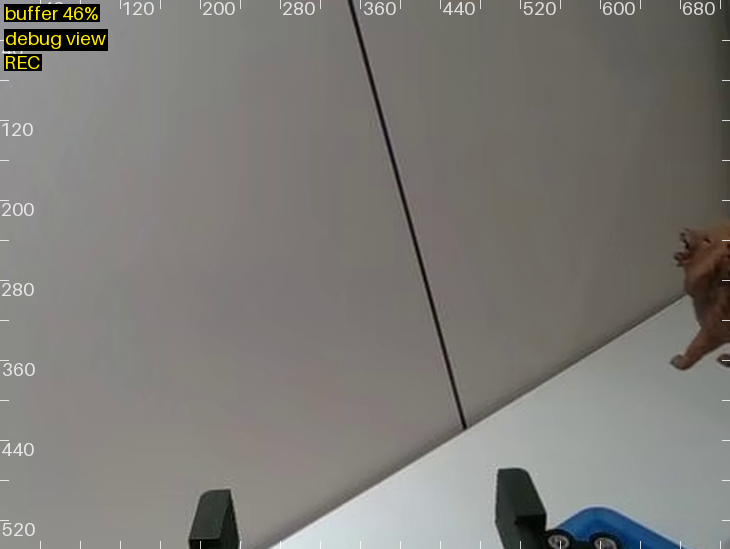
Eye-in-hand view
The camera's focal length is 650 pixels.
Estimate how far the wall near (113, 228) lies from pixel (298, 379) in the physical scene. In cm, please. 18.8 centimetres.
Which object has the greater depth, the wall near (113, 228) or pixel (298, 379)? Pixel (298, 379).
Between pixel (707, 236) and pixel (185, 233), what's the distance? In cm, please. 33.4 centimetres.
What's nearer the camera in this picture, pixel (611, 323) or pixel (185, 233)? Pixel (185, 233).
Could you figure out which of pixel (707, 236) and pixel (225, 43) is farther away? Pixel (225, 43).
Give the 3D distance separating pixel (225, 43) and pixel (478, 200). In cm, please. 25.9 centimetres.
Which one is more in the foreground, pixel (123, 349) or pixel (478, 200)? Pixel (123, 349).
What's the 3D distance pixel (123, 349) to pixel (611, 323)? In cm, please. 49.5 centimetres.
